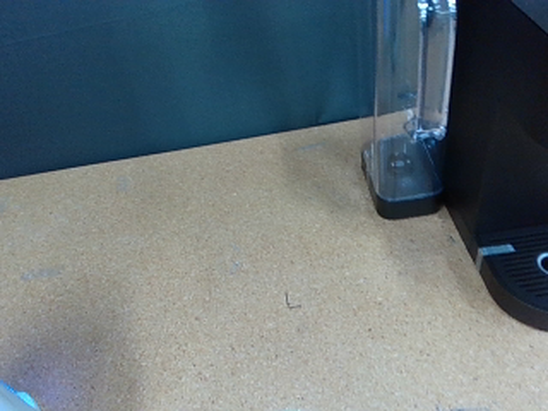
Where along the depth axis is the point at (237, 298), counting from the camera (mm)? Roughly 553 millimetres
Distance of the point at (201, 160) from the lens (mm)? Roughly 740 millimetres
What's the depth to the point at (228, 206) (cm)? Roughly 66.1 centimetres
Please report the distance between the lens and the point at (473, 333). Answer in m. Roughly 0.492 metres
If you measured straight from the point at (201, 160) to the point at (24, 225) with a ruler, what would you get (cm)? Roughly 24.2 centimetres
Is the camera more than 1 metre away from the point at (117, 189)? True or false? False
